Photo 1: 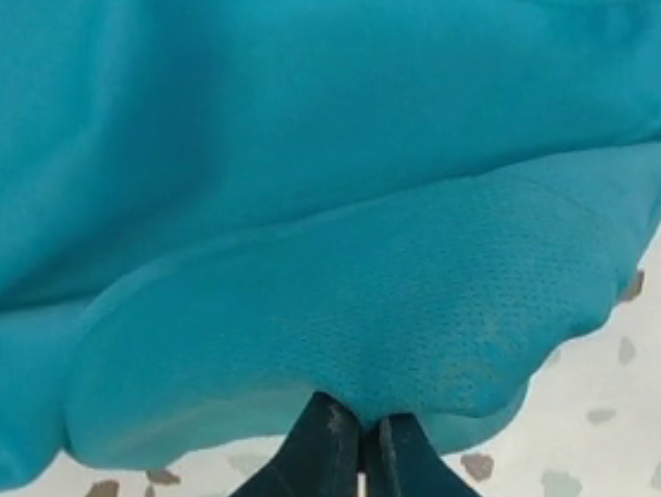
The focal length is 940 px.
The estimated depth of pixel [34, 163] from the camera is 8.9 in.
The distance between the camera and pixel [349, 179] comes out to 9.0 in.
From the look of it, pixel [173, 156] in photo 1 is 8.7 in from the camera.
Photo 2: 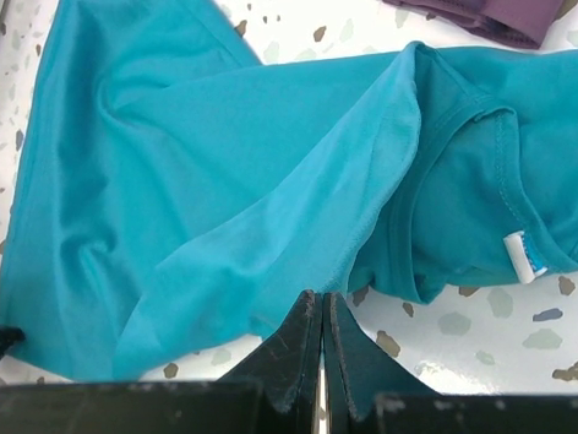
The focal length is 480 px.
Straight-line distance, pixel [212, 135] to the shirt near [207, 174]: 1.2 in.
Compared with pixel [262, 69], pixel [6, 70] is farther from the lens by 6.7 in.
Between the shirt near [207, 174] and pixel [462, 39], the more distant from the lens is the shirt near [207, 174].
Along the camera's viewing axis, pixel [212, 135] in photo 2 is 14.7 in out.
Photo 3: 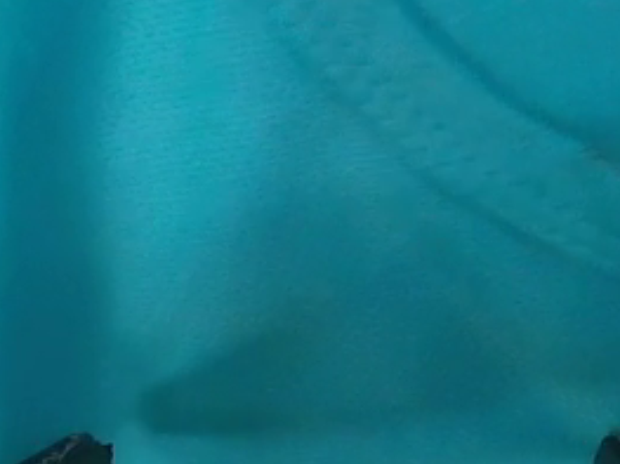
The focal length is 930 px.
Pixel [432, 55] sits 5.0 in from the camera.
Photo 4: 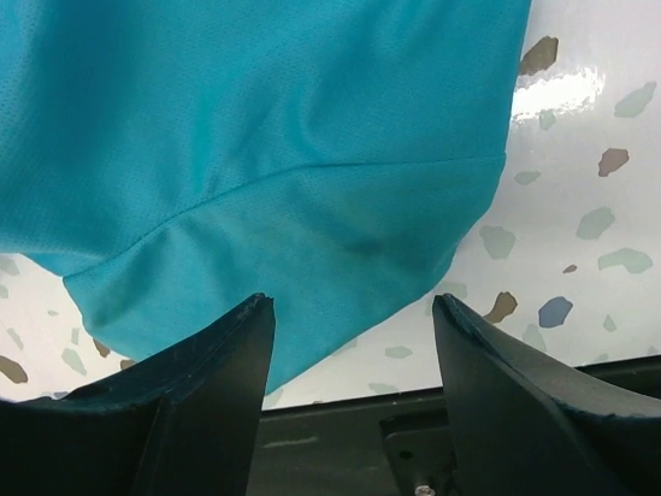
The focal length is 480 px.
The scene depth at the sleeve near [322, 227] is 6.9 in.
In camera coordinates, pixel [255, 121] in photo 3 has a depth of 5.3 in.
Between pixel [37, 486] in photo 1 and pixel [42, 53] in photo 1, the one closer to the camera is pixel [42, 53] in photo 1.
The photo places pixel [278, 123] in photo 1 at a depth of 8.8 in.
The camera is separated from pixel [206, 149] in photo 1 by 8.8 in.
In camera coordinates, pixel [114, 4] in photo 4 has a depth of 6.0 in.
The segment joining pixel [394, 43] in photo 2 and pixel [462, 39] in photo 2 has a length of 1.7 in.
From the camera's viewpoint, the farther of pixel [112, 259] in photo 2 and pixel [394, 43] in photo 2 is pixel [112, 259] in photo 2.
